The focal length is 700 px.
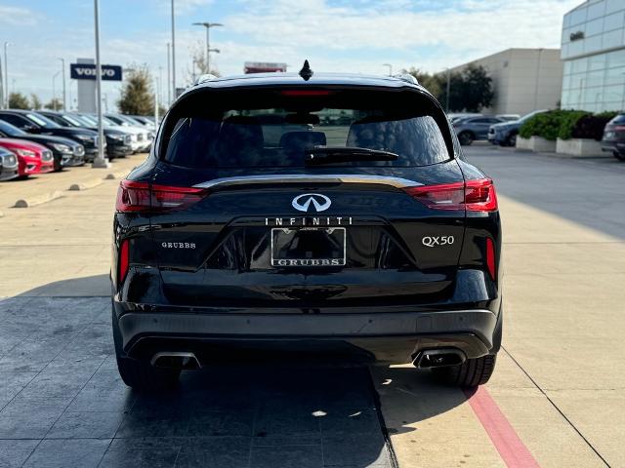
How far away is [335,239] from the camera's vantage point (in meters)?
3.22

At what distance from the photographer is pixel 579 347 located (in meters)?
5.00

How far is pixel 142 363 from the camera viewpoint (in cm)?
393

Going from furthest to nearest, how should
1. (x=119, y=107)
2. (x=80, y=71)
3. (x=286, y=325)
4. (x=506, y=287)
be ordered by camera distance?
(x=119, y=107) → (x=80, y=71) → (x=506, y=287) → (x=286, y=325)

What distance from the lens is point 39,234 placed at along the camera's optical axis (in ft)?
32.0

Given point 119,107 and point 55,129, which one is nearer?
point 55,129

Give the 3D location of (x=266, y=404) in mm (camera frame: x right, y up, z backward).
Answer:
(-267, -980, -4035)

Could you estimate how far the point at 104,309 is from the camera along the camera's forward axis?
591cm

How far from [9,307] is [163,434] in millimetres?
2983

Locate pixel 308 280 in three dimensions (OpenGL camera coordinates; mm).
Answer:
(-20, -212, -3207)

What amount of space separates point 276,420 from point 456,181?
160 centimetres

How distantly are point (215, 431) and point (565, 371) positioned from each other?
2320 mm

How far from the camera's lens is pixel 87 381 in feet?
14.2

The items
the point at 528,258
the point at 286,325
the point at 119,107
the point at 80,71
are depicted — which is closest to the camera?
the point at 286,325

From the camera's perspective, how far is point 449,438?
3611 mm

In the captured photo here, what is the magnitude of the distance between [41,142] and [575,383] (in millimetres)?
18161

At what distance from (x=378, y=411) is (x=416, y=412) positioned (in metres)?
0.21

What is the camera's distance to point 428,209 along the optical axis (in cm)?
327

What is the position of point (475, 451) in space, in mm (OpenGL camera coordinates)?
(802, -1077, -3463)

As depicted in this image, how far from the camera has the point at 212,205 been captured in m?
3.22

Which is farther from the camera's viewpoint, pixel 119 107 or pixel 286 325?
pixel 119 107

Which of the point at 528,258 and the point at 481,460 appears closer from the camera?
the point at 481,460

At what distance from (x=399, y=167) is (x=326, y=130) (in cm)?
46
